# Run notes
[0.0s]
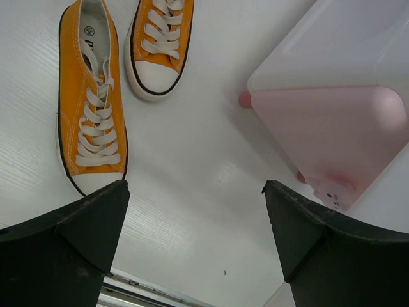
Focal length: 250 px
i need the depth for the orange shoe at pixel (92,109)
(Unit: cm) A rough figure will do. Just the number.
28
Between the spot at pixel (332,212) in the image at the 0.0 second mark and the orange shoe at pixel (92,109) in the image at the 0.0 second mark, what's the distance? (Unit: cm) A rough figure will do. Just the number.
27
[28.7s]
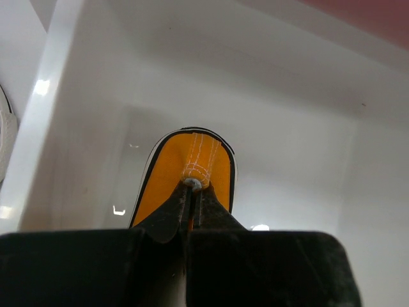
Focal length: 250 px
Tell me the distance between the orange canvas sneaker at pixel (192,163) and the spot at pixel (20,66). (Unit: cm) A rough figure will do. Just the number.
29
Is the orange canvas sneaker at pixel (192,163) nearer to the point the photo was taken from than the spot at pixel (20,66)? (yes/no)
yes
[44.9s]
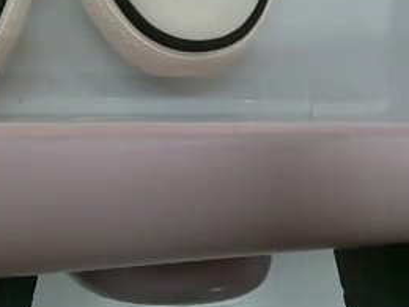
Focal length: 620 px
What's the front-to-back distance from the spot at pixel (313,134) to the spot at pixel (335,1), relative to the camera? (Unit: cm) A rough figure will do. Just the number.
17
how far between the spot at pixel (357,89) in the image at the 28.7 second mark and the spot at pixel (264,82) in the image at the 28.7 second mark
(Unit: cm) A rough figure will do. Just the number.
12
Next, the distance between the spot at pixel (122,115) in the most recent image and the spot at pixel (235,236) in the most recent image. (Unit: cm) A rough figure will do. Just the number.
16
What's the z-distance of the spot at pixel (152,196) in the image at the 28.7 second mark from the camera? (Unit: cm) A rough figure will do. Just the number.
14
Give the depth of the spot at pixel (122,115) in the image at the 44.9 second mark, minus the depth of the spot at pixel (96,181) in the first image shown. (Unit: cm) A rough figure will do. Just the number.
-8
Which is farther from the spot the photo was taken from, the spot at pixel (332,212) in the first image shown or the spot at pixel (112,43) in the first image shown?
spot at pixel (112,43) in the first image shown
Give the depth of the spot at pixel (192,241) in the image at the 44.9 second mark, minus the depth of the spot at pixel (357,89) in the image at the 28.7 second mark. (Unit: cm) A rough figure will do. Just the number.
-21
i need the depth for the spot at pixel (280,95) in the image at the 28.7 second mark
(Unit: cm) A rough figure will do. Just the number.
28
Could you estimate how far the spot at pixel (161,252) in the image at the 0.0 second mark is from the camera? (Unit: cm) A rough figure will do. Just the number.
43
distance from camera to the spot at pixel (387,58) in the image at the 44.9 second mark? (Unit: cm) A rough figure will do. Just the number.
26
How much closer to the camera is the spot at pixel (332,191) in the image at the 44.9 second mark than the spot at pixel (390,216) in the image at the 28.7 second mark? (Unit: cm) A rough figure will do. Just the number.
16
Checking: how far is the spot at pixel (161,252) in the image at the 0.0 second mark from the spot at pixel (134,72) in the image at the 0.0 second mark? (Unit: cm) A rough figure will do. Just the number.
30
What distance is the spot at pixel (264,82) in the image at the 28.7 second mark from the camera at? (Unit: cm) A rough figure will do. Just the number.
27
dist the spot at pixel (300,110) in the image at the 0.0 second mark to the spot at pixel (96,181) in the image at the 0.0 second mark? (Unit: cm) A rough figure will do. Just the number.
26
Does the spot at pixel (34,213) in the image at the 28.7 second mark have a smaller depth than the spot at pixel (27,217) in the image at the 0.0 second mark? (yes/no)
yes
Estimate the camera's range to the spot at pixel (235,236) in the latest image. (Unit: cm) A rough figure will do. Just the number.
8
